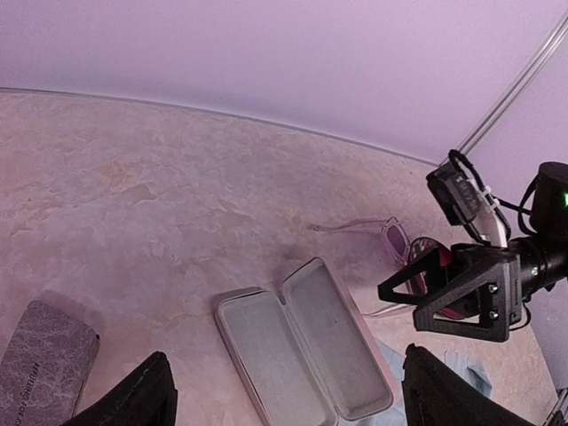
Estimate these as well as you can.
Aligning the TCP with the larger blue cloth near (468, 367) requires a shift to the right.
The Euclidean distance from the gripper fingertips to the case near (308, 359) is 23 cm.
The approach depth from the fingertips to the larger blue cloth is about 18 cm.
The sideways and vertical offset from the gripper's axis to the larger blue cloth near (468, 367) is 28 cm right and 30 cm down.
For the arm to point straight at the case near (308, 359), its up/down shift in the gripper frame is 18 cm down.
